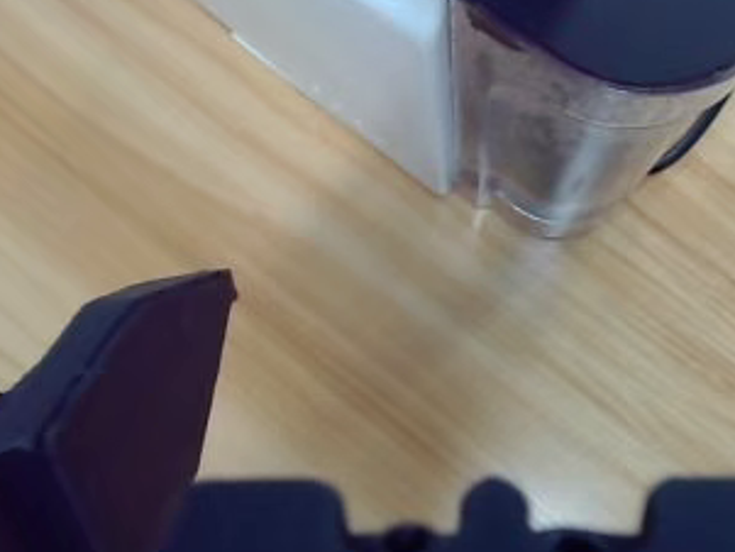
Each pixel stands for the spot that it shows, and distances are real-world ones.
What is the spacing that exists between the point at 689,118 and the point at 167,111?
24.3 cm

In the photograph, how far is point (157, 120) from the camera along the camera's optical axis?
1.171 feet

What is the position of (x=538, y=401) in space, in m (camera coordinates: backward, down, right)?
(-0.316, 0.056, 0.076)

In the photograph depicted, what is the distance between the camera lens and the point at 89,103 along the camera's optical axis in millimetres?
362

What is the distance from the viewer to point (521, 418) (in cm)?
31.5

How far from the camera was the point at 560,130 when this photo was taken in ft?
0.661

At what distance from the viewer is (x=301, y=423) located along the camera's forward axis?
326 millimetres

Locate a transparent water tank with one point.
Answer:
[609,96]

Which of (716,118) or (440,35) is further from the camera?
(716,118)

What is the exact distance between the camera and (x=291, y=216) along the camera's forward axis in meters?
0.342

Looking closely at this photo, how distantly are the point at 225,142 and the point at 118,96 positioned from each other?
0.054 metres

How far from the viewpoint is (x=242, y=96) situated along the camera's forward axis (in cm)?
35.4

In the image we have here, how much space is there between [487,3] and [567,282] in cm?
17.8

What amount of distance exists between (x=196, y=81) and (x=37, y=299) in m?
0.120

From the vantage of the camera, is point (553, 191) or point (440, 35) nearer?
point (440, 35)

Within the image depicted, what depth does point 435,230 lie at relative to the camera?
1.094 ft

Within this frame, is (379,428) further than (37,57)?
No

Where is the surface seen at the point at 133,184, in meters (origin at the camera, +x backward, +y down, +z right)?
(-0.353, -0.041, -0.104)
